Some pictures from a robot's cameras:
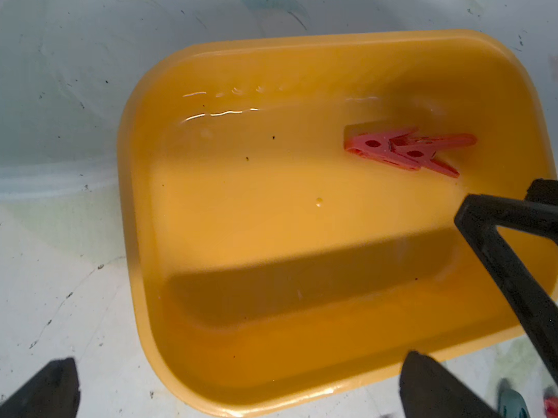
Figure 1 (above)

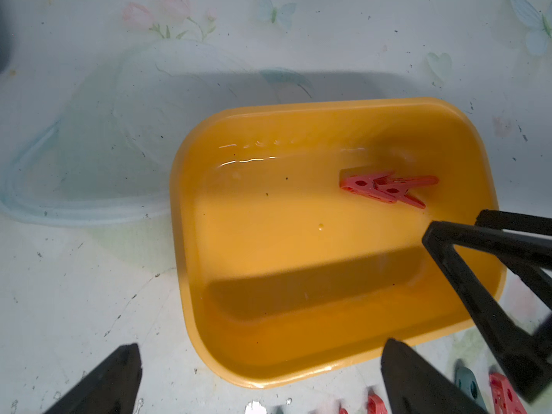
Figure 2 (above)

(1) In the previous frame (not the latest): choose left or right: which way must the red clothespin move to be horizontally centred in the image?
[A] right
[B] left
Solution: [B] left
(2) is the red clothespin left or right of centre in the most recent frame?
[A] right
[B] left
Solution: [A] right
